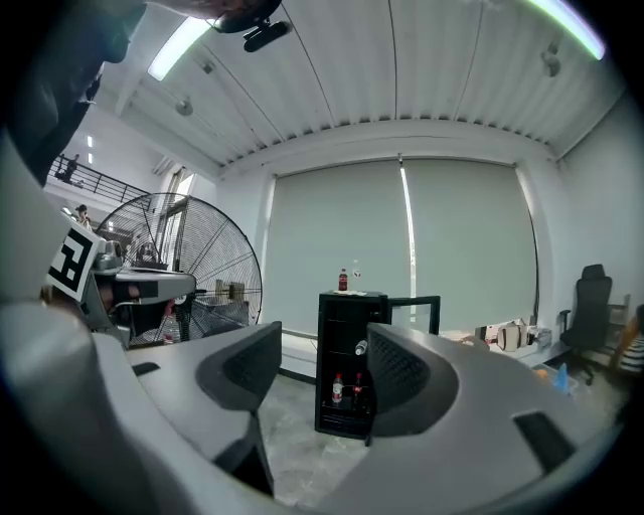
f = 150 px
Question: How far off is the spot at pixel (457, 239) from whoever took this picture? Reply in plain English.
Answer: From the lens, the spot at pixel (457, 239) is about 1.30 m away.

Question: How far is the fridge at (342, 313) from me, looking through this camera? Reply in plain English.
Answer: The camera is separated from the fridge at (342, 313) by 0.93 m.

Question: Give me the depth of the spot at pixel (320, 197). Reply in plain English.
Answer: The camera is separated from the spot at pixel (320, 197) by 1.87 m.

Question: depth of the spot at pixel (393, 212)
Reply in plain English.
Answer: The spot at pixel (393, 212) sits 1.56 m from the camera.

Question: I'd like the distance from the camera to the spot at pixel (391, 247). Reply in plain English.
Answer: In this image, the depth of the spot at pixel (391, 247) is roughly 1.53 m.

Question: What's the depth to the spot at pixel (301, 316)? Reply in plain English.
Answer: The range from the camera to the spot at pixel (301, 316) is 1.73 m.

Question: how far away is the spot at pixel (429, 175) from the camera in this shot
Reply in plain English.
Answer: From where the picture was taken, the spot at pixel (429, 175) is about 1.47 m away.

